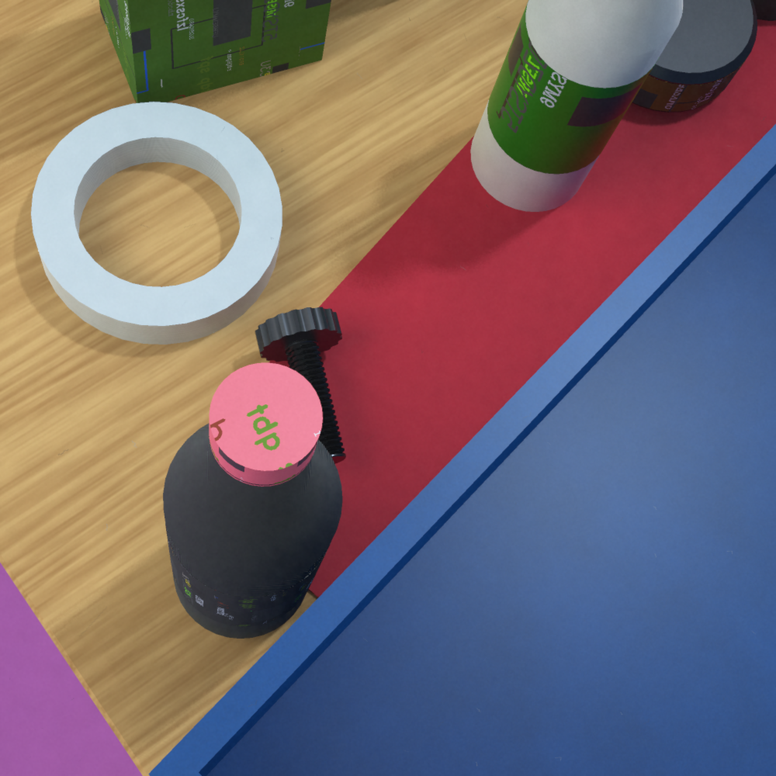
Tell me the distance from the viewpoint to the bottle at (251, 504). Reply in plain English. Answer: From the lens, the bottle at (251, 504) is about 36.1 cm away.
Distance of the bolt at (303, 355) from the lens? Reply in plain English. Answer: The bolt at (303, 355) lies at roughly 55.6 cm from the camera.
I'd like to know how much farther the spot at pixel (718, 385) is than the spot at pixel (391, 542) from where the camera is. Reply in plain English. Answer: The spot at pixel (718, 385) is more remote from the camera than the spot at pixel (391, 542) by 21.7 cm.
